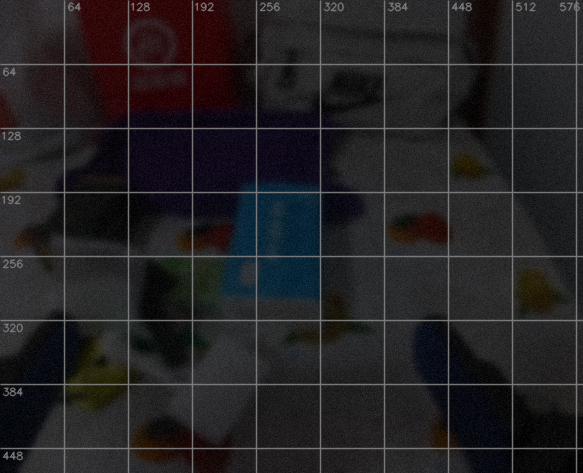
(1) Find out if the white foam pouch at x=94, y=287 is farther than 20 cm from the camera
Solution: yes
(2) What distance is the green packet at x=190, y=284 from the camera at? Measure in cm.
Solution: about 37.1 cm
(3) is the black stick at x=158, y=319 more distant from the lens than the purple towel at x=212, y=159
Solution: no
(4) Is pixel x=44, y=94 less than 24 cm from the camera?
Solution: no
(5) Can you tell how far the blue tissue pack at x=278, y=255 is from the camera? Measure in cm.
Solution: about 35.8 cm
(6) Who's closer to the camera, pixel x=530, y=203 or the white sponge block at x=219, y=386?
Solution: the white sponge block at x=219, y=386
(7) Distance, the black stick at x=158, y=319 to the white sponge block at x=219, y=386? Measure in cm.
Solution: about 9.5 cm
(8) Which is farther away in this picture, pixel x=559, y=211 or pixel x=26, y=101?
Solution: pixel x=559, y=211
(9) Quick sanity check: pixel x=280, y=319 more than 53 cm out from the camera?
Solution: no
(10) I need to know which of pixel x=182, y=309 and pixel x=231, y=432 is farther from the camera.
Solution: pixel x=182, y=309
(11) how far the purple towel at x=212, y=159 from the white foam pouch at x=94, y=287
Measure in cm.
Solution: about 30.7 cm
